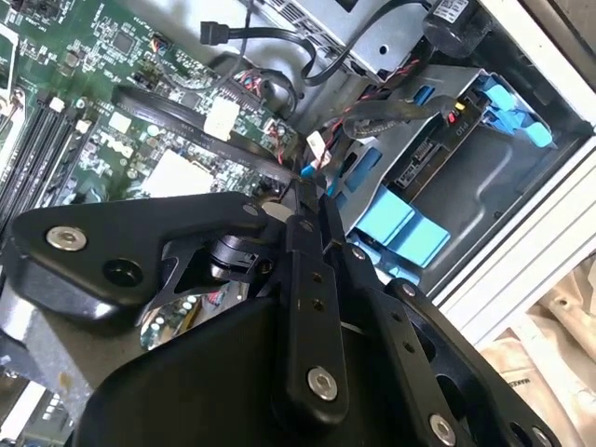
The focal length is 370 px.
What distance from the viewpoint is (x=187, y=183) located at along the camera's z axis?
30.8 centimetres

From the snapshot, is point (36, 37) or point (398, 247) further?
point (36, 37)

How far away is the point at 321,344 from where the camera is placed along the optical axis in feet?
0.238

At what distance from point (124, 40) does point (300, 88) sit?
5.33 inches

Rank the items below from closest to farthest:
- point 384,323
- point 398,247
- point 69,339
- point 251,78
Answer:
point 69,339, point 384,323, point 398,247, point 251,78

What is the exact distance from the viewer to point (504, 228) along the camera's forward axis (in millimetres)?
200

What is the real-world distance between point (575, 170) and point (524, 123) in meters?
0.037

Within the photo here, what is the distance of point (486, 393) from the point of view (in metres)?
0.084

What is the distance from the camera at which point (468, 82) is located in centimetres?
17.6

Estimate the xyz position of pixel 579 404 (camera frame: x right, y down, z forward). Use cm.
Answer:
(39.9, 25.7, 51.6)

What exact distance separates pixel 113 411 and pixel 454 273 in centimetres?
20.0

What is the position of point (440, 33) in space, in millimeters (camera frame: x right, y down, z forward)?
(74, -97, 188)

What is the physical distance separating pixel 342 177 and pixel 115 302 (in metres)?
0.198

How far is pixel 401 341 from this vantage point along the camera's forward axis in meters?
0.082

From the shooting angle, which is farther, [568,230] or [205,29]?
[568,230]

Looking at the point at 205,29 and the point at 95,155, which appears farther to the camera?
the point at 95,155

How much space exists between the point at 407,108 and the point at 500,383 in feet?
0.321

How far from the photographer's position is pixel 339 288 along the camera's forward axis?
11.4 cm

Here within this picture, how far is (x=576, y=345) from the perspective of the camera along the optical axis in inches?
24.86

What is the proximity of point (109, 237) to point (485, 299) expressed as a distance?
474 mm

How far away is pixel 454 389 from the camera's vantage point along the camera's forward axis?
93 millimetres

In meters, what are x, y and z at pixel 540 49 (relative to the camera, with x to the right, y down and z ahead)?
(0.107, -0.076, 0.160)

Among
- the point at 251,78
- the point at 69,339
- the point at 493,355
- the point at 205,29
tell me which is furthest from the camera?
the point at 493,355
